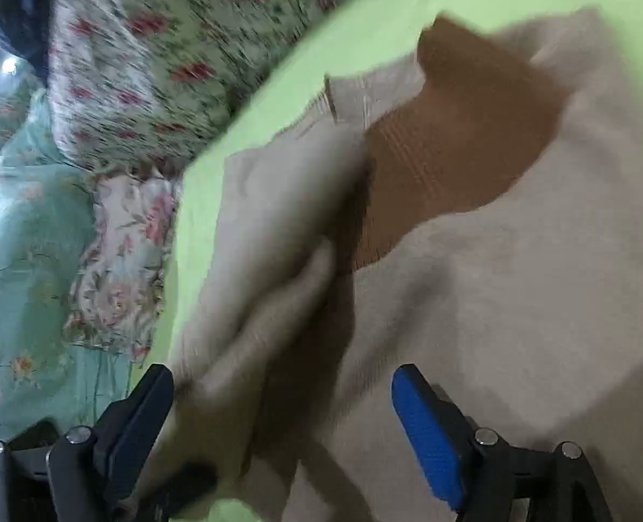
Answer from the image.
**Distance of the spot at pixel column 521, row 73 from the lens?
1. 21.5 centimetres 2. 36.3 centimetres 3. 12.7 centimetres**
3

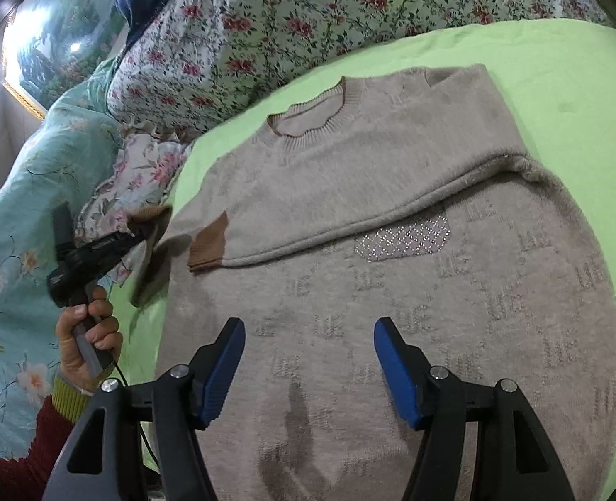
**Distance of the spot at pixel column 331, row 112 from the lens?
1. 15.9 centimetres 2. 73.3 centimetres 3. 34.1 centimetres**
3

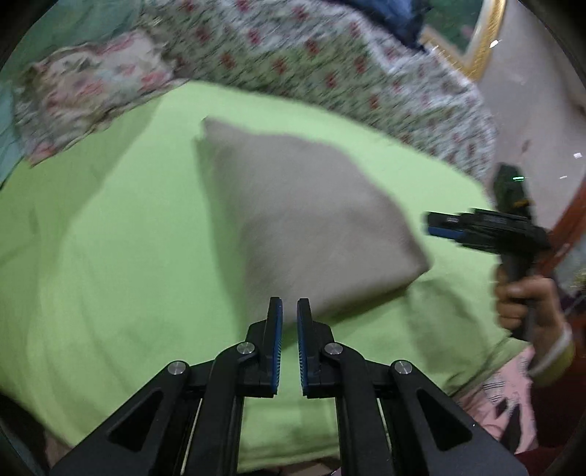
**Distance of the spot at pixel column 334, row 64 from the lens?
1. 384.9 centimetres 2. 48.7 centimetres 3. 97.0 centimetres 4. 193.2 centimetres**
2

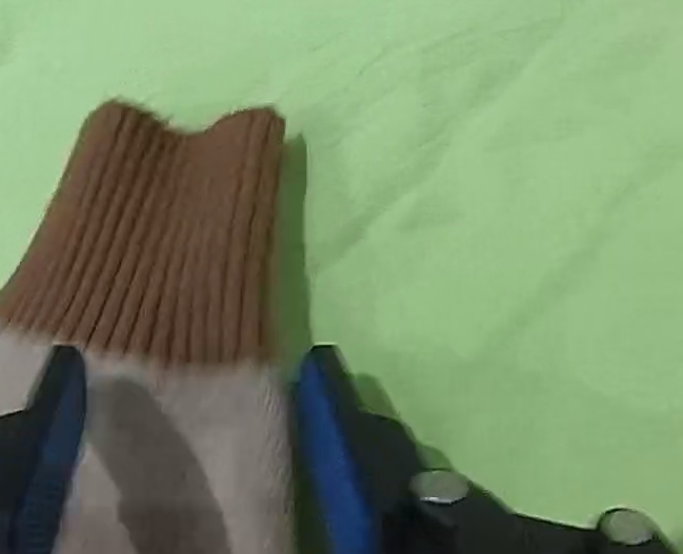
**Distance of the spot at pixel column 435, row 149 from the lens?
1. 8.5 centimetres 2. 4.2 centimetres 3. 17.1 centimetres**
3

